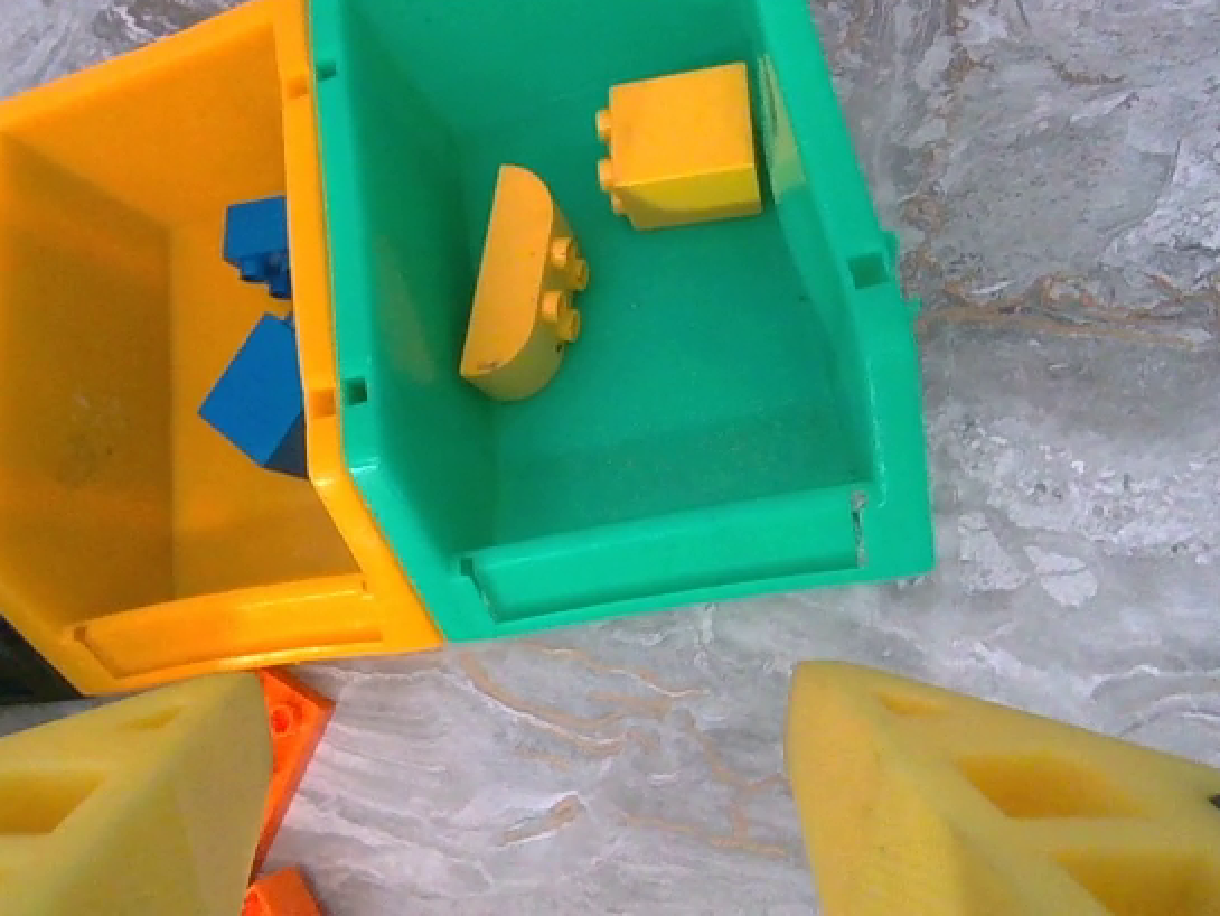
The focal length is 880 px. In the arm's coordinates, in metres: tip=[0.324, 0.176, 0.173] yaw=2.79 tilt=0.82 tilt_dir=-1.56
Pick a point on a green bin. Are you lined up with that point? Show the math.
Green bin: pixel (695, 556)
Going straight down, the gripper lands at: (738, 674)
Offset right in the picture ≈ -0.001 m
Offset up in the picture ≈ 0.027 m
Picture right, in the arm's axes = (cos(yaw), sin(yaw)) = (cos(2.79), sin(2.79)) = (-0.939, 0.344)
Picture up, in the arm's axes = (-sin(yaw), cos(yaw)) = (-0.344, -0.939)
Move = offset right × picture right + offset up × picture up = -0.001 × (-0.939, 0.344) + 0.027 × (-0.344, -0.939) = (-0.008, -0.026) m
New position = tip + move = (0.324, 0.176) + (-0.008, -0.026) = (0.316, 0.150) m
Distance to move = √((-0.008)² + (-0.026)²) = 0.027 m
Lined up (within 0.02 m)? 0.027 ≥ 0.02, so no
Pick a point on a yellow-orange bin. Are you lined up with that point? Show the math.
Yellow-orange bin: pixel (113, 290)
Going straight down, the gripper lands at: (738, 674)
Offset right in the picture ≈ -0.193 m
Offset up in the picture ≈ 0.128 m
Picture right, in the arm's axes = (cos(yaw), sin(yaw)) = (cos(2.79), sin(2.79)) = (-0.939, 0.344)
Picture up, in the arm's axes = (-sin(yaw), cos(yaw)) = (-0.344, -0.939)
Move = offset right × picture right + offset up × picture up = -0.193 × (-0.939, 0.344) + 0.128 × (-0.344, -0.939) = (0.137, -0.187) m
New position = tip + move = (0.324, 0.176) + (0.137, -0.187) = (0.461, -0.011) m
Distance to move = √(0.137² + (-0.187)²) = 0.232 m
Lined up (within 0.02 m)? 0.232 ≥ 0.02, so no
